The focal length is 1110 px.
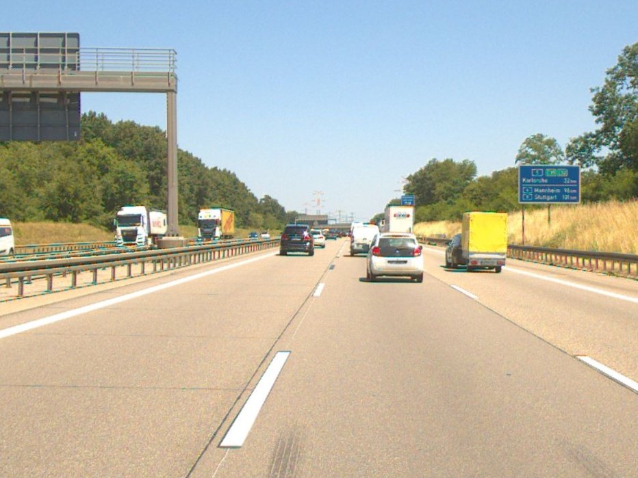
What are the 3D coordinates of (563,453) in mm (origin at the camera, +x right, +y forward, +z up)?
(1674, 7515, -1405)

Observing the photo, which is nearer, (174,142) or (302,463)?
(302,463)

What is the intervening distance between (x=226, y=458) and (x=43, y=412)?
2.40 meters

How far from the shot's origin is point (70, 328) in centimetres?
1624

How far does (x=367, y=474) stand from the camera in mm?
6743

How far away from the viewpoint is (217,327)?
16.5m

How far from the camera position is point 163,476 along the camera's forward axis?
680 centimetres

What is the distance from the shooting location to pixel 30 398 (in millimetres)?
9560

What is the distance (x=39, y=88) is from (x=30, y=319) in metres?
32.7

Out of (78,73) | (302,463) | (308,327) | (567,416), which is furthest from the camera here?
(78,73)

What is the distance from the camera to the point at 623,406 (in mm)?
9430

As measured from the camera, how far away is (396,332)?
52.8 feet

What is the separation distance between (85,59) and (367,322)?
1347 inches

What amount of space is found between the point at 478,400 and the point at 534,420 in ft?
3.64

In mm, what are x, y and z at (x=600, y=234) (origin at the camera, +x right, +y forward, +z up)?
(13901, 53993, 191)

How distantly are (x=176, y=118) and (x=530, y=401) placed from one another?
39860 mm

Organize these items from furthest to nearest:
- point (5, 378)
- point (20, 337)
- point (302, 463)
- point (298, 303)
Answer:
point (298, 303), point (20, 337), point (5, 378), point (302, 463)

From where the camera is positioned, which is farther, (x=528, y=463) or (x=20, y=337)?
(x=20, y=337)

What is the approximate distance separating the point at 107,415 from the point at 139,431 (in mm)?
735

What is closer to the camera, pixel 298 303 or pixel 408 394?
pixel 408 394

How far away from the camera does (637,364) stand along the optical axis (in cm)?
1233

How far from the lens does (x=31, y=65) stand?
1938 inches

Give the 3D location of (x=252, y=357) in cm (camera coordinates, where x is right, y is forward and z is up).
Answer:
(-77, 1289, -131)
